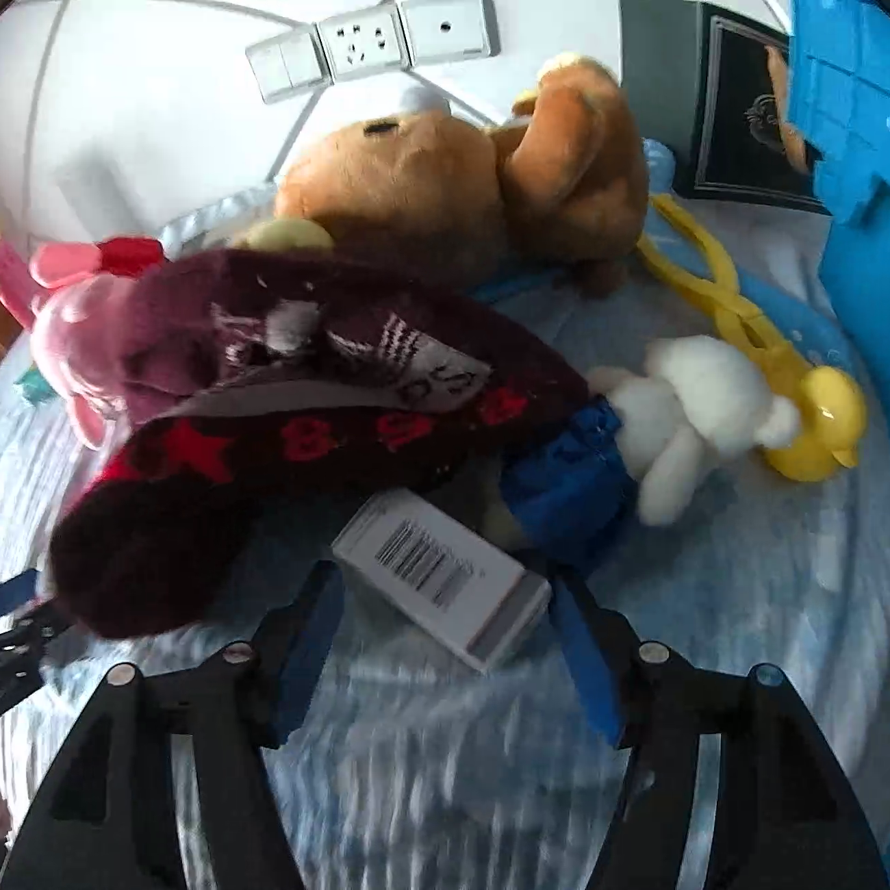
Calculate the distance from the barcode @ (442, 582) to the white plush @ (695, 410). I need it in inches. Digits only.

3.7

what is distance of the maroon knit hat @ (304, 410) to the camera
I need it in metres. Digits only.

0.120

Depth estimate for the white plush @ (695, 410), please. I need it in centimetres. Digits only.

11.5

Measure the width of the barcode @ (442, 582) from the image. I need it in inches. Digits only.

0.6

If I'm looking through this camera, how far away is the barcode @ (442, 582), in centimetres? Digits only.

11.4

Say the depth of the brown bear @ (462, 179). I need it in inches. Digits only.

5.0

